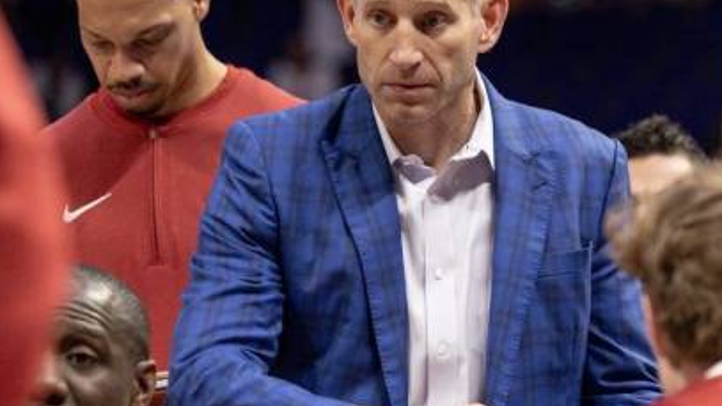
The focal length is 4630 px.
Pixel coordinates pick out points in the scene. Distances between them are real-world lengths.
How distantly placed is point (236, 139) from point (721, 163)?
274 centimetres

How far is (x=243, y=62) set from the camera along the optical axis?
1940cm

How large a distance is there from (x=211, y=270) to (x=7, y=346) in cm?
478

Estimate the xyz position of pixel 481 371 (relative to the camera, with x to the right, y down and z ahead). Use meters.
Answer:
(0.21, 0.29, 8.09)

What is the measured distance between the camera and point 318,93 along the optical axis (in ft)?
63.5

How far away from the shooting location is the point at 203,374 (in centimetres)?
786

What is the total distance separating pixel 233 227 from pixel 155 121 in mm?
1664

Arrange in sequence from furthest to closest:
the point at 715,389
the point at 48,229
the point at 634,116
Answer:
the point at 634,116 > the point at 715,389 > the point at 48,229

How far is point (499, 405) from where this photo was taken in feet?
26.2

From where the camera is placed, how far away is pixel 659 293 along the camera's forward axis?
18.1ft

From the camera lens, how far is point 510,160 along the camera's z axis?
325 inches

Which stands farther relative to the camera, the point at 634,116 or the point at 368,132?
the point at 634,116

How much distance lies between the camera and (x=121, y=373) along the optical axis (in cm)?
773

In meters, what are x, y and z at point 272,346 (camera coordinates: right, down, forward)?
(-0.15, 0.25, 8.04)

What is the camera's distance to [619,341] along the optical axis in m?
8.26

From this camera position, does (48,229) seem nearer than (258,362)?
Yes

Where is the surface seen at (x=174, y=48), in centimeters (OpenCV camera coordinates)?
(-39, -32, 974)

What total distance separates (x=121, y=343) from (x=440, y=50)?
2.98ft

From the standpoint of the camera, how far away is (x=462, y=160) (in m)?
8.23

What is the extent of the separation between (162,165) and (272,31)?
999 cm

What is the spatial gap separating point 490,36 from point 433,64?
0.50 metres

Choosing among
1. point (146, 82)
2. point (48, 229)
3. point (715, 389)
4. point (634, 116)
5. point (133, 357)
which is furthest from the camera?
point (634, 116)
